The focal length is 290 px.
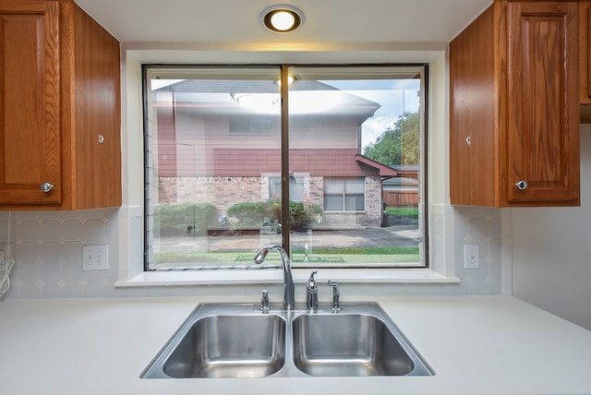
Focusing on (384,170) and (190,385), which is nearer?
(190,385)

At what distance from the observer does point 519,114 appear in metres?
1.07

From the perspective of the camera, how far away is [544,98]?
107cm

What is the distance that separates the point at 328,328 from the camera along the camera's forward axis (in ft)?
4.32

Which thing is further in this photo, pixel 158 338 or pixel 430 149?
pixel 430 149

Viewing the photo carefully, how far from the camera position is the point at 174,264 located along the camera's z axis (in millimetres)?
1652

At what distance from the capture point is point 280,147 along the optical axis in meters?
1.64

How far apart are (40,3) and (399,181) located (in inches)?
68.5

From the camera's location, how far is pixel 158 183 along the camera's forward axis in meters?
1.64

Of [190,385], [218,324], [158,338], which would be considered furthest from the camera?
[218,324]

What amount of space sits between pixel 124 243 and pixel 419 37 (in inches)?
68.2

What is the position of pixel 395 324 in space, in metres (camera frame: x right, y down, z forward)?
(0.40, 0.51, 1.17)

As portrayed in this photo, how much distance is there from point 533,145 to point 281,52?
1136mm

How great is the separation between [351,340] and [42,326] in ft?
4.12

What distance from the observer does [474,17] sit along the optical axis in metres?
1.21

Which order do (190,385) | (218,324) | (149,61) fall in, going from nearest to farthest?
(190,385) → (218,324) → (149,61)

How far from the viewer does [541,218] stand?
1.43 m

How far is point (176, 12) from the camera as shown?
1.18 m

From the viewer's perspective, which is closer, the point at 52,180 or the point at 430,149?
the point at 52,180

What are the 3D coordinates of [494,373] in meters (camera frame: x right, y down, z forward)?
(0.56, 0.50, 0.83)

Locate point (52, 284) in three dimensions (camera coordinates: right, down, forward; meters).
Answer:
(-1.18, 0.42, 1.42)

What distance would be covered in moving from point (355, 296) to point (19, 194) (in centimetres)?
144

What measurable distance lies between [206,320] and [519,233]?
1.54 m
